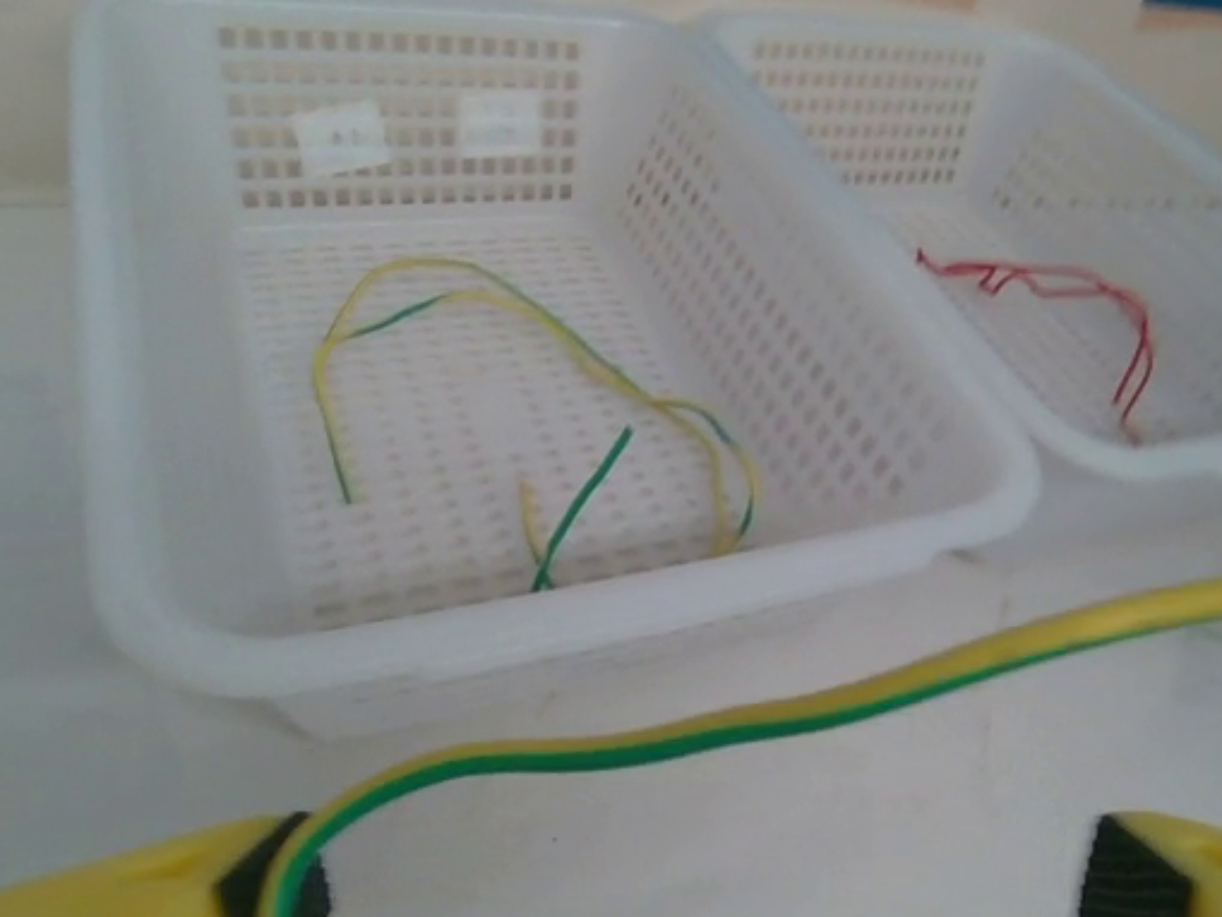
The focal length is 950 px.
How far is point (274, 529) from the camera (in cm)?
33.4
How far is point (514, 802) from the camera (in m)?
0.296
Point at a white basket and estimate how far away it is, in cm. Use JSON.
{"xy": [582, 152], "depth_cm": 49.1}
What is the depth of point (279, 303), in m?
0.415
